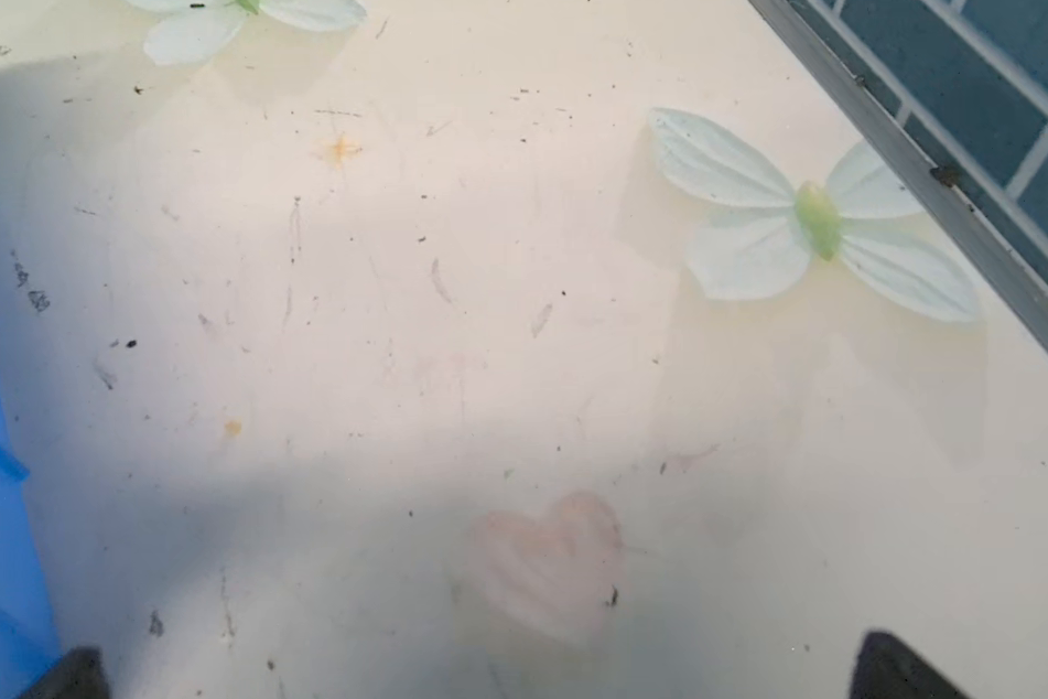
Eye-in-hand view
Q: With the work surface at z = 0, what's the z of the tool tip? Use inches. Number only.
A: 2.9
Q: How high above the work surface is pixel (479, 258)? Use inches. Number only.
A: 0.0
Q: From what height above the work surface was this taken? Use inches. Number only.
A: 7.0
